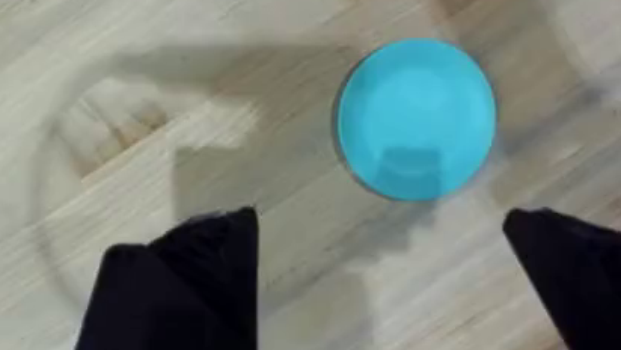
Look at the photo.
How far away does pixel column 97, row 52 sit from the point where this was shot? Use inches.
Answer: 14.4 in
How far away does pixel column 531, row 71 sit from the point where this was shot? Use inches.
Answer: 16.6 in
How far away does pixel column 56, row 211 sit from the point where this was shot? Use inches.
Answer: 14.6 in
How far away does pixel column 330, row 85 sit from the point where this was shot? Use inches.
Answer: 15.6 in
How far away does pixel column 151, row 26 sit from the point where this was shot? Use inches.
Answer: 14.6 in
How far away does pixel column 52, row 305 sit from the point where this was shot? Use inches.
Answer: 14.8 in
